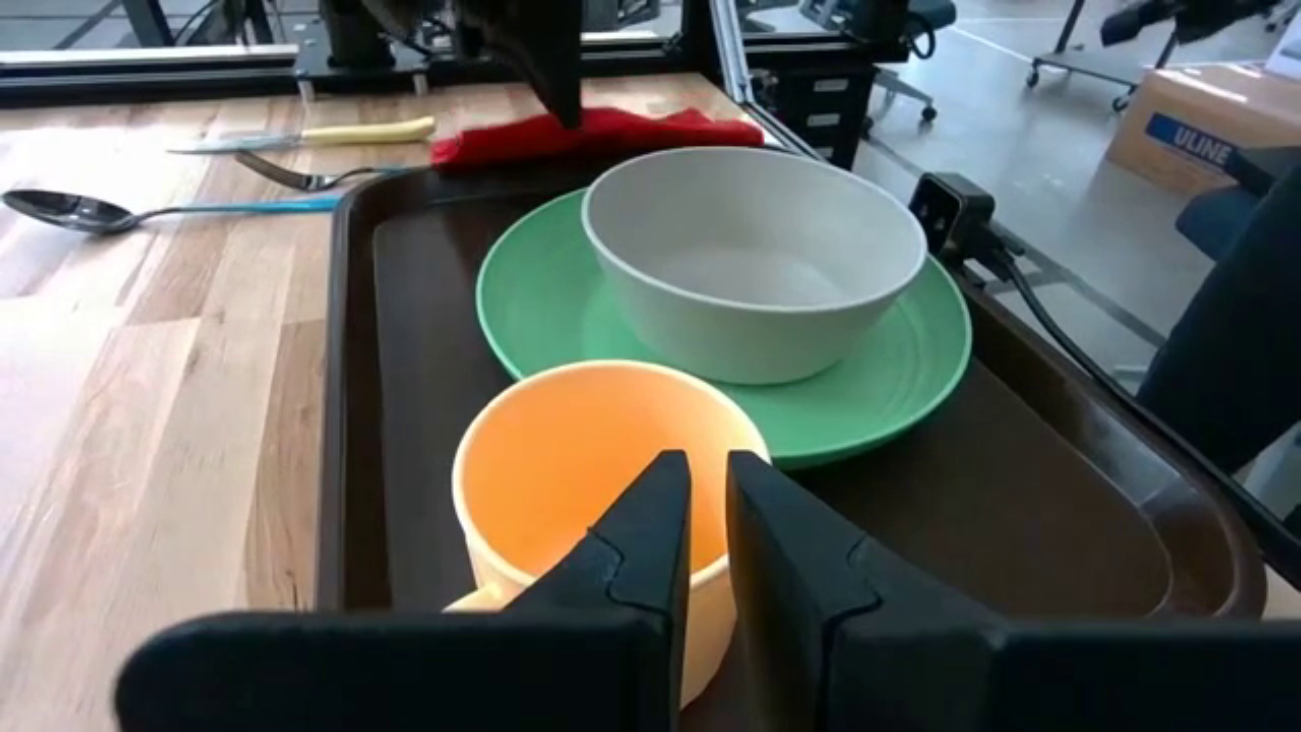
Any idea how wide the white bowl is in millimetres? 152
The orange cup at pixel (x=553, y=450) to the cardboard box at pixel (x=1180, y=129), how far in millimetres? 3485
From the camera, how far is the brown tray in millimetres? 299
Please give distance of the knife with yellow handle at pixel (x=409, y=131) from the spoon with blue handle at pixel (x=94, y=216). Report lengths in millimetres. 238
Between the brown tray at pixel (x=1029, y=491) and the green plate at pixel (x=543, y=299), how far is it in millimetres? 262
